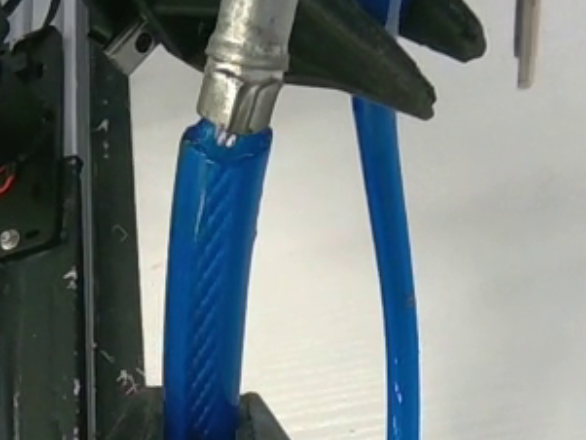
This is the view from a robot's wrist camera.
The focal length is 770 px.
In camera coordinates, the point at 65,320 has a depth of 0.467 m.
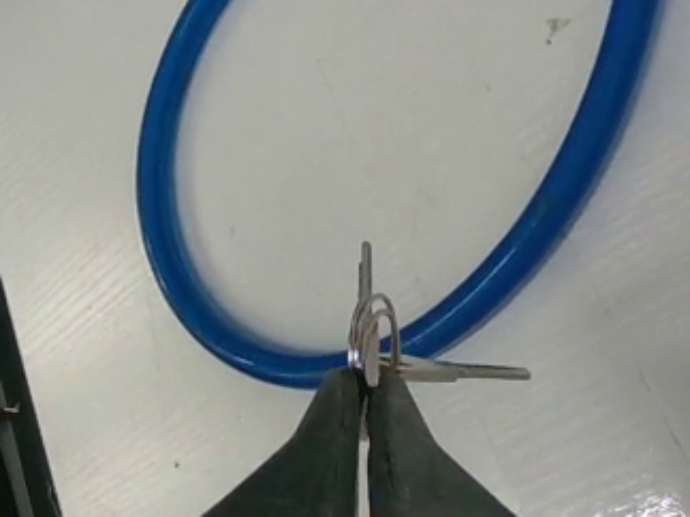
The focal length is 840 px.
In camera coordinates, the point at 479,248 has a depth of 0.248 m.
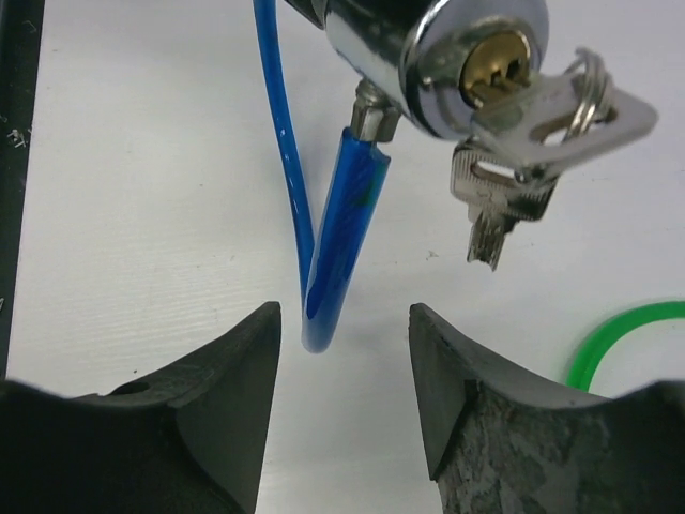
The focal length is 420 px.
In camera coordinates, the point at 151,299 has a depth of 0.260 m.
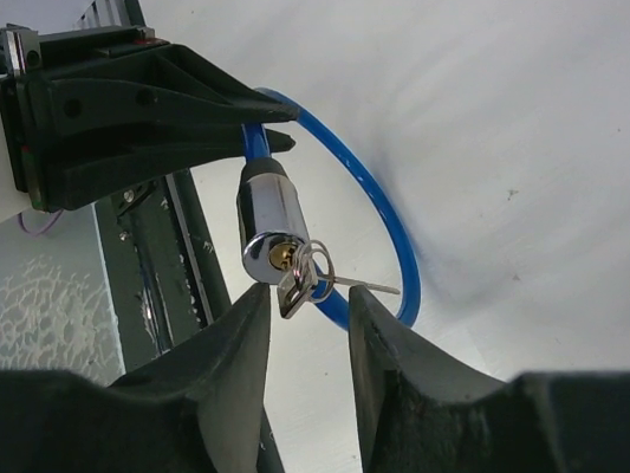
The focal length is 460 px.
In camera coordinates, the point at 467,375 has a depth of 0.077 m.
